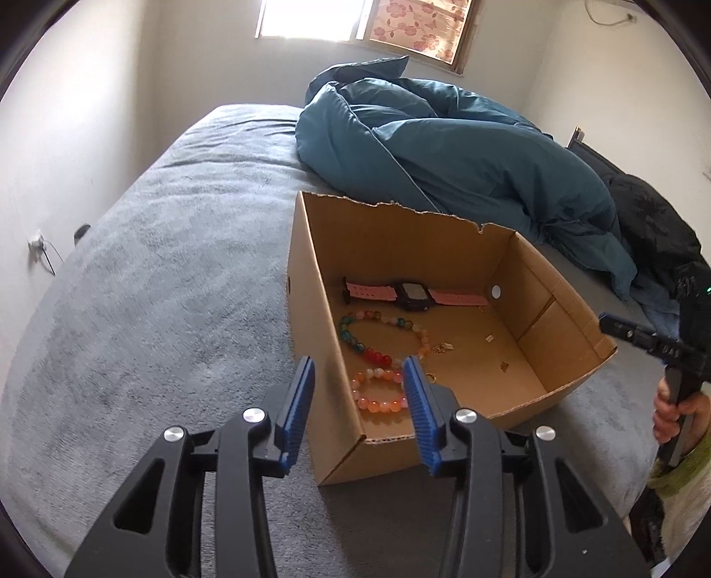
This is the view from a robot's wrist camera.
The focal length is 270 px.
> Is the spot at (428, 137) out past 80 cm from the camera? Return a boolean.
False
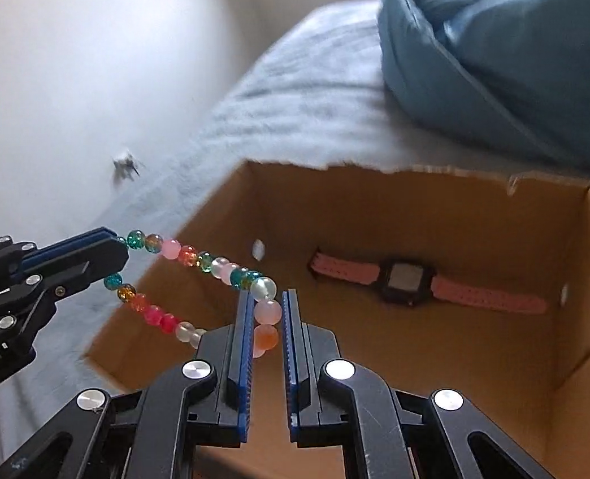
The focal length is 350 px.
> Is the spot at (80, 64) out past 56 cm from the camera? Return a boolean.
True
